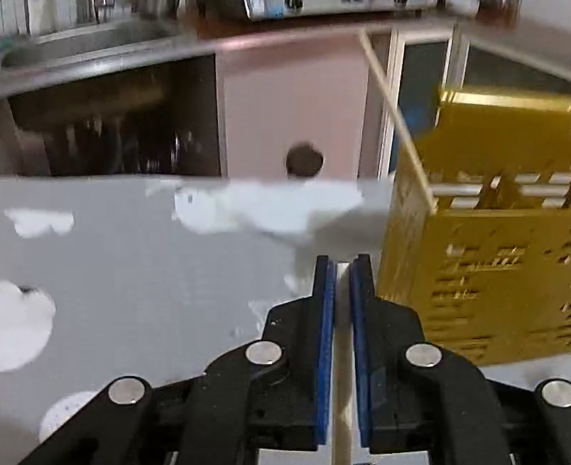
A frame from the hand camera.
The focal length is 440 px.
Compute the depth of the point at (294, 40) in camera coordinates. Report lengths in centimeters. A rough figure will do. Return JSON.
Answer: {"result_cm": 110}
camera distance: the point at (453, 306) less than the point at (25, 59)? Return JSON.
Answer: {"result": true}
what is distance of the point at (478, 189) to the camera
Report lengths in centimeters. A rough figure will do. Return JSON.
Answer: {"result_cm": 27}
